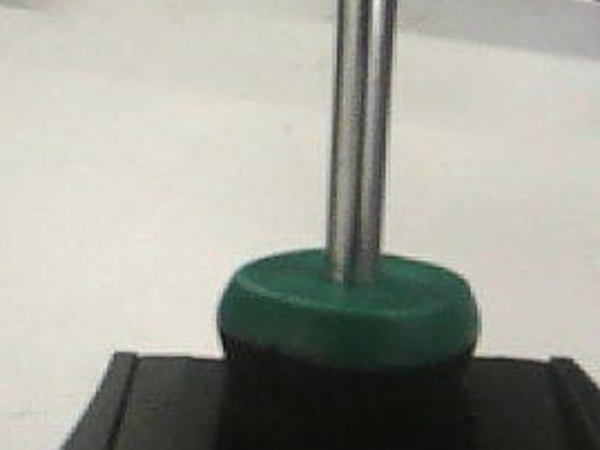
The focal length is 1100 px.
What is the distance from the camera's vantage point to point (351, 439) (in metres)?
0.11

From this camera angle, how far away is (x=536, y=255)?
0.60 metres

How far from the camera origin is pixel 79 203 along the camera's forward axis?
700 millimetres

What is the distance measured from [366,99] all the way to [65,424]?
0.51 meters

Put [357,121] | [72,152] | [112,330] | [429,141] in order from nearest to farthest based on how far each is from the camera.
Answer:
[357,121]
[112,330]
[429,141]
[72,152]

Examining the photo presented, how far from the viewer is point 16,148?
0.75 meters

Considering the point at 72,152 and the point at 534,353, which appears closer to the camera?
the point at 534,353

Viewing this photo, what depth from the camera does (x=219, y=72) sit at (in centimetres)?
76.5

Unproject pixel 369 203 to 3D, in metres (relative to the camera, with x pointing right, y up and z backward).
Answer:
(0.007, 0.002, -0.111)

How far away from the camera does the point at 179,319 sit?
621mm

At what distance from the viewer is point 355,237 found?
0.11 meters

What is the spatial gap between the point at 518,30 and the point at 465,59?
0.146 feet

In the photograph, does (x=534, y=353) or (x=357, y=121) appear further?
(x=534, y=353)

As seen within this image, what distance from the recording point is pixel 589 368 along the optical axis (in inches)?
21.58

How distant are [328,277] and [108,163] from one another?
62.3cm

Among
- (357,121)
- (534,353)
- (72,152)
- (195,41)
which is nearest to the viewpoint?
(357,121)

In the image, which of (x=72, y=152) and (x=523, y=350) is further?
(x=72, y=152)

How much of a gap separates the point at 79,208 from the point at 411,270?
23.64 inches

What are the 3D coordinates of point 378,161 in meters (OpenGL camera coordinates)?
(0.008, 0.006, -0.112)

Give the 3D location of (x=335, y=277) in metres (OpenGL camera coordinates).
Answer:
(0.004, -0.005, -0.112)

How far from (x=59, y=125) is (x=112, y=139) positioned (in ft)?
0.15

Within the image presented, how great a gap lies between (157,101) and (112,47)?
7.9 cm

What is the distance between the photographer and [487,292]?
592 mm
